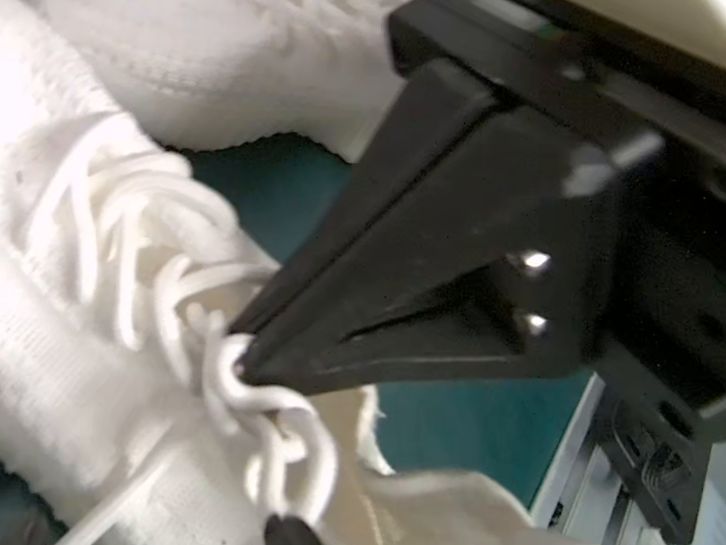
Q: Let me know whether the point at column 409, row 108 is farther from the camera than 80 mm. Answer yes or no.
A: Yes
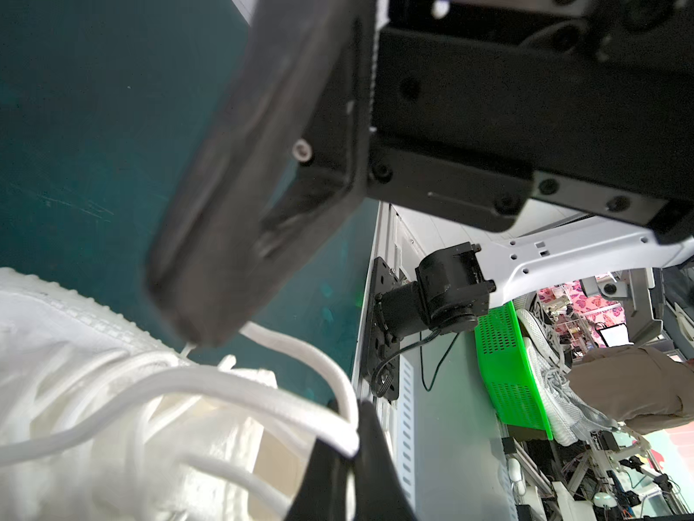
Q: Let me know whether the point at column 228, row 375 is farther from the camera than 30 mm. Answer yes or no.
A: Yes
